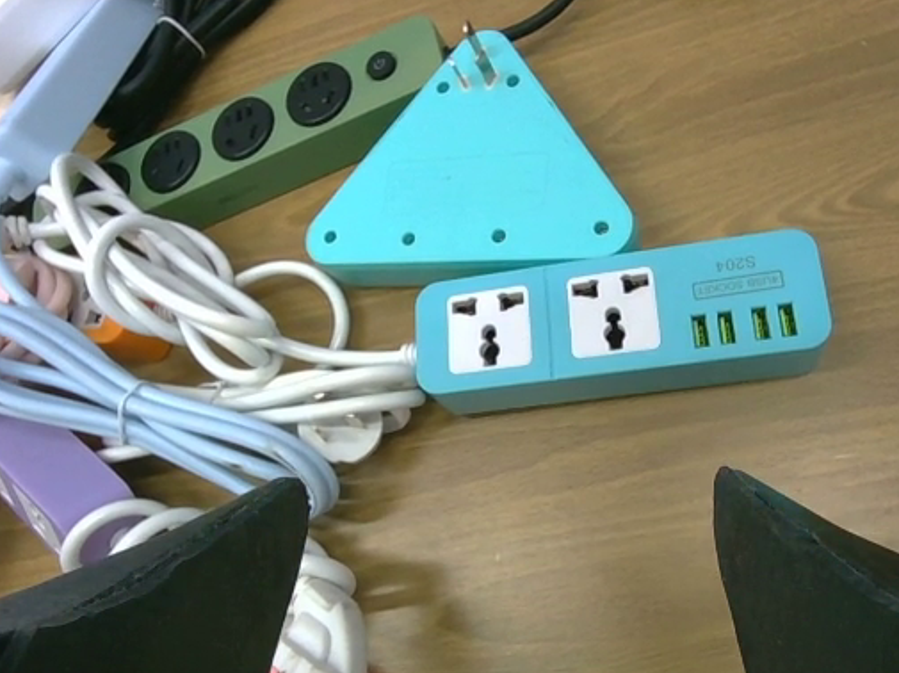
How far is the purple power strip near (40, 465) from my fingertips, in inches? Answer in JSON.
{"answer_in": 10.7}
